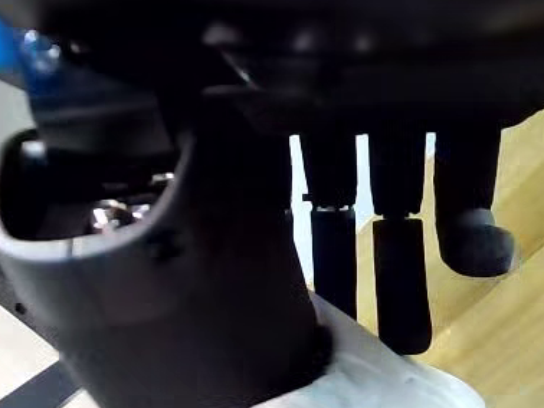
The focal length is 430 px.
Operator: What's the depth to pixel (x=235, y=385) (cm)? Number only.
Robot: 6.4
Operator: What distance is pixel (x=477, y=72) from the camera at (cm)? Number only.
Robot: 5.8
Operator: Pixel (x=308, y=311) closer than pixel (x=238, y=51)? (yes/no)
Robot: no
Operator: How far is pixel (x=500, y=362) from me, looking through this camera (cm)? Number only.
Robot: 15.7
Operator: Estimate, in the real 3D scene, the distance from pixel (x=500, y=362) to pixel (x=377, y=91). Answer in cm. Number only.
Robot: 14.5
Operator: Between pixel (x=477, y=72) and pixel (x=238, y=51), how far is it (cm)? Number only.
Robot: 3.2
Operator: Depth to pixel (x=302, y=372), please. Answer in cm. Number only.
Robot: 7.7
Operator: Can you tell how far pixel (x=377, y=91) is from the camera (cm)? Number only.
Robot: 6.2
